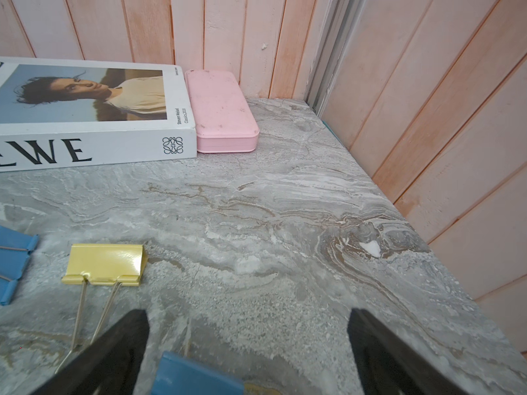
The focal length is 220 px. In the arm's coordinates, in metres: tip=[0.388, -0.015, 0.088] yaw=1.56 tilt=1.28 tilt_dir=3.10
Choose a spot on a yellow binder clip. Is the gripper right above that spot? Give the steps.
Yellow binder clip: at (101, 264)
Where the gripper would land: (237, 366)
Gap right in the image ≈ -0.107 m
Gap up in the image ≈ 0.052 m
Image right, in the arm's axes = (cos(yaw), sin(yaw)) = (cos(1.56), sin(1.56)) = (0.011, 1.000)
Image up, in the arm's axes = (-sin(yaw), cos(yaw)) = (-1.000, 0.011)
Move = gap right * image right + gap up * image up = -0.107 * (0.011, 1.000) + 0.052 * (-1.000, 0.011) = (-0.053, -0.106) m
New position = tip + move = (0.388, -0.015) + (-0.053, -0.106) = (0.335, -0.121) m
Length of the move = sqrt((-0.053)^2 + (-0.106)^2) = 0.119 m
Lined up (within 0.02 m)? 0.119 >= 0.02, so no
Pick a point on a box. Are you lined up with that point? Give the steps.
Box: at (35, 113)
Where the gripper would land: (237, 366)
Gap right in the image ≈ -0.225 m
Gap up in the image ≈ 0.185 m
Image right, in the arm's axes = (cos(yaw), sin(yaw)) = (cos(1.56), sin(1.56)) = (0.011, 1.000)
Image up, in the arm's axes = (-sin(yaw), cos(yaw)) = (-1.000, 0.011)
Move = gap right * image right + gap up * image up = -0.225 * (0.011, 1.000) + 0.185 * (-1.000, 0.011) = (-0.187, -0.223) m
New position = tip + move = (0.388, -0.015) + (-0.187, -0.223) = (0.201, -0.238) m
Length of the move = sqrt((-0.187)^2 + (-0.223)^2) = 0.291 m
Lined up (within 0.02 m)? 0.291 >= 0.02, so no
